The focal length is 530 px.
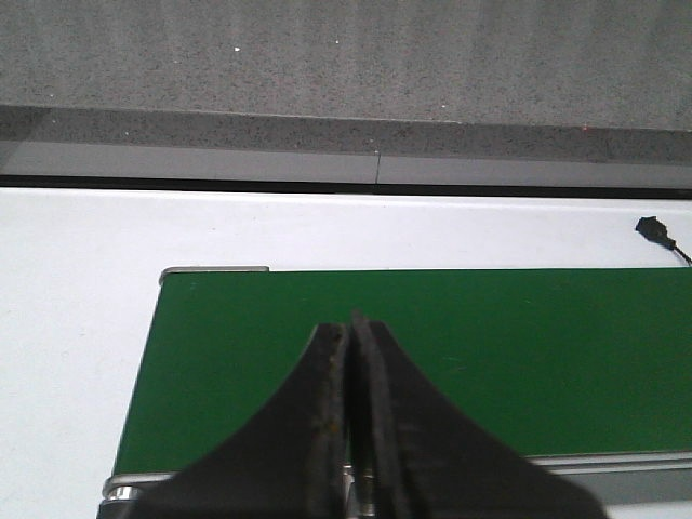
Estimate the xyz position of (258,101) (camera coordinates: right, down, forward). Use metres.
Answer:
(-0.090, -0.137, 0.541)

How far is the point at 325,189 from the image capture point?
0.594m

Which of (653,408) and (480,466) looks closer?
(480,466)

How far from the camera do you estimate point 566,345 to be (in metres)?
0.365

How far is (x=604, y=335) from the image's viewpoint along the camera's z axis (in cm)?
37.2

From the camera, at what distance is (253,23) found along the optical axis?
69.8 cm

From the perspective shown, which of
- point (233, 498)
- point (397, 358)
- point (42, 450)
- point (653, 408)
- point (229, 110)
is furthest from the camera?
point (229, 110)

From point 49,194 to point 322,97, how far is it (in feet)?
0.998

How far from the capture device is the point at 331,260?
512 mm

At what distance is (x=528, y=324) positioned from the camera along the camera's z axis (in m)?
0.377

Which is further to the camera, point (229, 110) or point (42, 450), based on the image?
point (229, 110)

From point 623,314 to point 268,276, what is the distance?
0.261 meters

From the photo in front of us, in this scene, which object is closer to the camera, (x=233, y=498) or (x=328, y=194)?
(x=233, y=498)

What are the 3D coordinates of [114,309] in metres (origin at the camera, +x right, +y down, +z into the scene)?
(-0.197, 0.063, 0.451)

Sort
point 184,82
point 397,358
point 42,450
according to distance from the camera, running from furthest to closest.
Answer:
point 184,82 → point 42,450 → point 397,358

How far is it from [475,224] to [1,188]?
50.1 cm

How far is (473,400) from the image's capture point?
0.330 metres

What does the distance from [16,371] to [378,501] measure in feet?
1.378

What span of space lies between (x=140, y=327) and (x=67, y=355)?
0.055 m

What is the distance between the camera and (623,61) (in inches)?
26.45

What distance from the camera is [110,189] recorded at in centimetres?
57.4

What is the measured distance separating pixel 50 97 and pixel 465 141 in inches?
16.26

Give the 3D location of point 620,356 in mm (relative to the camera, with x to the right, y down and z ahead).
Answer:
(184, 81, 360)
